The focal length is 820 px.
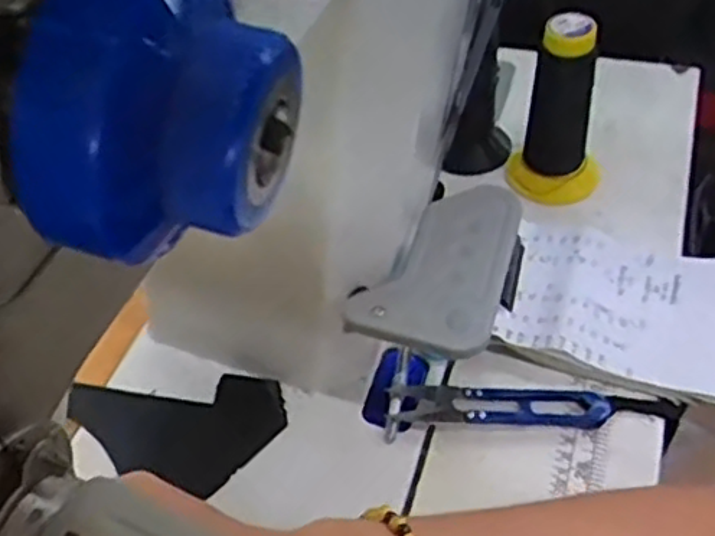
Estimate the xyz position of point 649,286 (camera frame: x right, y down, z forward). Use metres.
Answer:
(0.189, 0.012, 0.539)

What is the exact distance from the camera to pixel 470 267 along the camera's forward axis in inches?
16.79

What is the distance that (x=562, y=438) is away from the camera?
18.32 inches

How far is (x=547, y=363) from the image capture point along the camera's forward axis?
49.6cm

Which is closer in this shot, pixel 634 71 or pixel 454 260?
pixel 454 260

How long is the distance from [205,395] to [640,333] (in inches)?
10.76

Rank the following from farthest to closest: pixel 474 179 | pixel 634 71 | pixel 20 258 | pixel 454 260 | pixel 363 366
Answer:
pixel 634 71, pixel 474 179, pixel 363 366, pixel 454 260, pixel 20 258

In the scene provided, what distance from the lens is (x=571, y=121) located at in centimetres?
60.8

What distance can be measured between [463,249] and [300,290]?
89mm

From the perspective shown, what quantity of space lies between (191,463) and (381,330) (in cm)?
13.4

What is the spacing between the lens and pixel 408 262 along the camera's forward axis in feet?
1.383

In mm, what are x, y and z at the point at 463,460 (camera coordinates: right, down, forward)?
(59, 107, 459)

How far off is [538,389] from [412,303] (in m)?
0.120

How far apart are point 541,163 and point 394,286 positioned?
32.4 centimetres

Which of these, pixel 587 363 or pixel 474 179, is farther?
pixel 474 179

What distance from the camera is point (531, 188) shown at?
0.627 meters

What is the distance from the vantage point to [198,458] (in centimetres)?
44.1

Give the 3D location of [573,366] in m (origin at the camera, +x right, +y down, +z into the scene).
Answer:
(0.127, 0.058, 0.491)

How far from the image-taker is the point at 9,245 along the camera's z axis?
0.134 metres

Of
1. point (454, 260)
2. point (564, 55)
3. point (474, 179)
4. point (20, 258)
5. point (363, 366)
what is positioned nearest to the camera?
point (20, 258)

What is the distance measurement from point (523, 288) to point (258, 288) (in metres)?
0.190

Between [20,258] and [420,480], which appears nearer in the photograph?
[20,258]

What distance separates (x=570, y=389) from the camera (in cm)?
49.2
